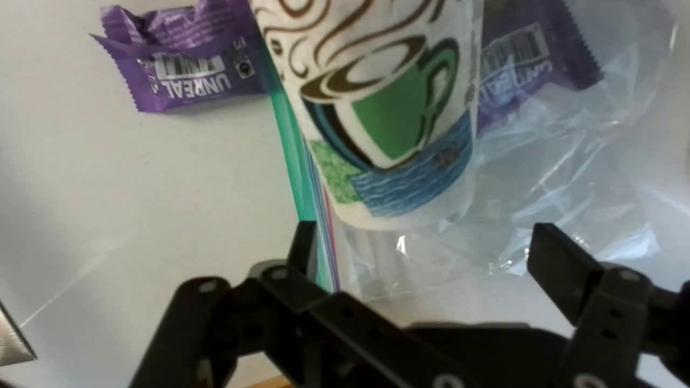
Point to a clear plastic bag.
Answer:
(571, 177)

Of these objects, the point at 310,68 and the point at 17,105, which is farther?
the point at 17,105

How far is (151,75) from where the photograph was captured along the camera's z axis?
181 millimetres

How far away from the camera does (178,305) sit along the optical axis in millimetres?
100

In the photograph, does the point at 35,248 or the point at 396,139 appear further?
the point at 35,248

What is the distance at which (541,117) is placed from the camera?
0.177 m

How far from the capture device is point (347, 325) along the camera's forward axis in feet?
0.284

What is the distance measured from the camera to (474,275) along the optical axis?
0.219m

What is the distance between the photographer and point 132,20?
173 mm

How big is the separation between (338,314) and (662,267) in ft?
0.671

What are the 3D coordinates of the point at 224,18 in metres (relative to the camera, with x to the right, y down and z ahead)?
(-0.052, -0.075, 0.168)

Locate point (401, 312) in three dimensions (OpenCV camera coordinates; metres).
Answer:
(0.032, 0.069, 0.233)

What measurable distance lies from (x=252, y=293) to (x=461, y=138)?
84 mm

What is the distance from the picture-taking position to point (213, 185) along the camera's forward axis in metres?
0.212

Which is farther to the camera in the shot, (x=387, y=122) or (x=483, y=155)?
(x=483, y=155)

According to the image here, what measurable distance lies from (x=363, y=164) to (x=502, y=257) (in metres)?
0.122

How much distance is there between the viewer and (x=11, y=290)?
25.5cm

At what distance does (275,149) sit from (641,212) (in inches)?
7.30
